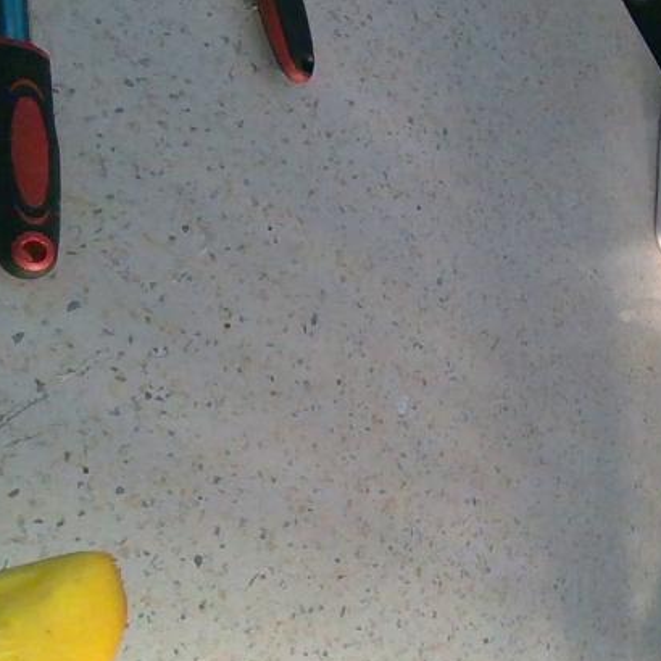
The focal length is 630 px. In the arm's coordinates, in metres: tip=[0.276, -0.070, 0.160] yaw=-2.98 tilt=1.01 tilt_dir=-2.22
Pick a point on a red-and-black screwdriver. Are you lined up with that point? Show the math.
Red-and-black screwdriver: at (20, 157)
Spot straight below the gripper: (71, 515)
Gap right in the picture ≈ -0.028 m
Gap up in the picture ≈ 0.102 m
Picture right, in the arm's axes = (cos(yaw), sin(yaw)) = (cos(-2.98), sin(-2.98)) = (-0.987, -0.161)
Picture up, in the arm's axes = (-sin(yaw), cos(yaw)) = (0.161, -0.987)
Move = gap right × picture right + gap up × picture up = -0.028 × (-0.987, -0.161) + 0.102 × (0.161, -0.987) = (0.044, -0.096) m
Goal = tip + move = (0.276, -0.070) + (0.044, -0.096) = (0.320, -0.166) m
Length of the move = √(0.044² + (-0.096)²) = 0.106 m
Lined up (within 0.02 m)? 0.106 ≥ 0.02, so no
